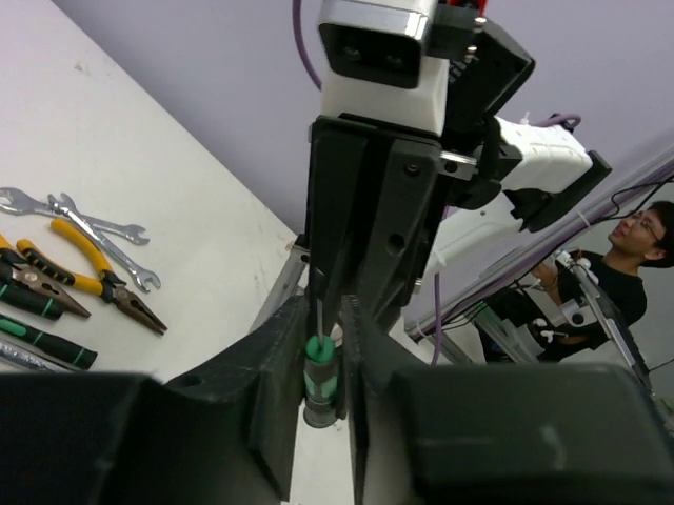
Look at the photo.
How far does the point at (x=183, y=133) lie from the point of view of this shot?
about 73.8 centimeters

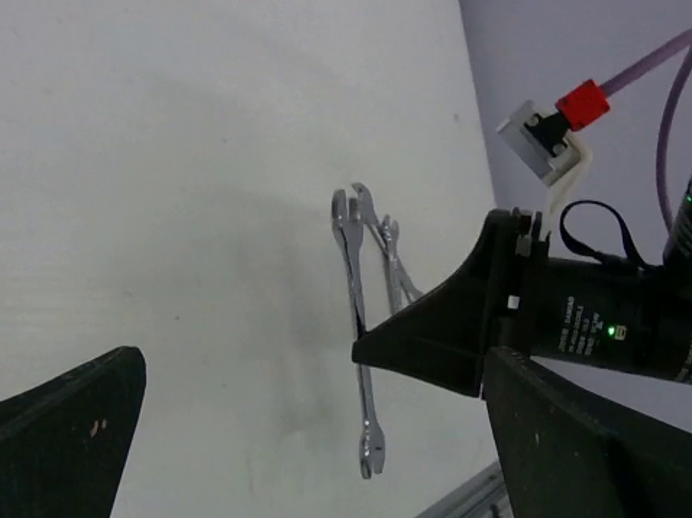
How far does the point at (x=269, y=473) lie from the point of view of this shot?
about 35.5 centimeters

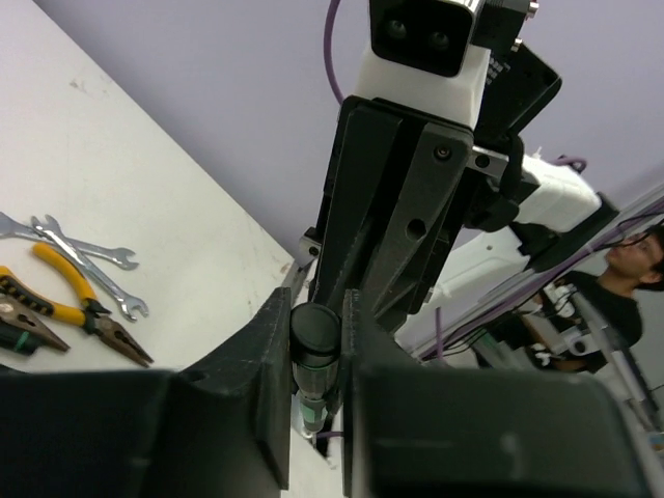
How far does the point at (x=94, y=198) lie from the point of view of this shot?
about 49.9 centimeters

